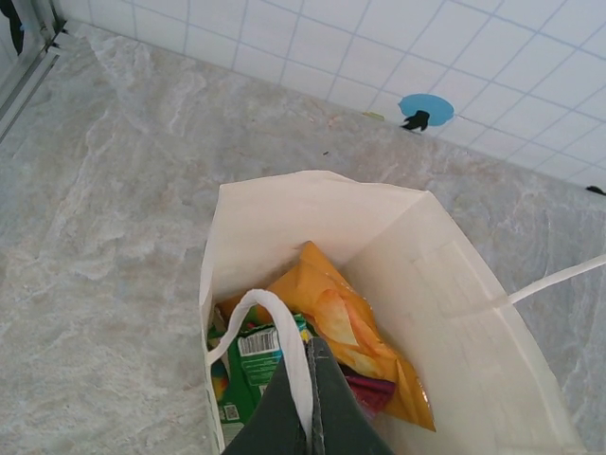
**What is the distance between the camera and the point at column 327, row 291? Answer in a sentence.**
In this image, the depth of the point at column 327, row 291 is roughly 26.1cm.

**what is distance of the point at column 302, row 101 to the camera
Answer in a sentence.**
The point at column 302, row 101 is at a depth of 56.0cm.

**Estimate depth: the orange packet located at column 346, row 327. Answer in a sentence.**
The distance between the lens and the orange packet located at column 346, row 327 is 26.1cm.

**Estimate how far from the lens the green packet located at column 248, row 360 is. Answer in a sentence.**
The distance between the lens and the green packet located at column 248, row 360 is 28.1cm.

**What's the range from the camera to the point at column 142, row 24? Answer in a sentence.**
From the lens, the point at column 142, row 24 is about 52.2cm away.

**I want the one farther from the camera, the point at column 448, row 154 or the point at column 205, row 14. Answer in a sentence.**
Of the point at column 448, row 154 and the point at column 205, row 14, the one with the larger depth is the point at column 448, row 154.

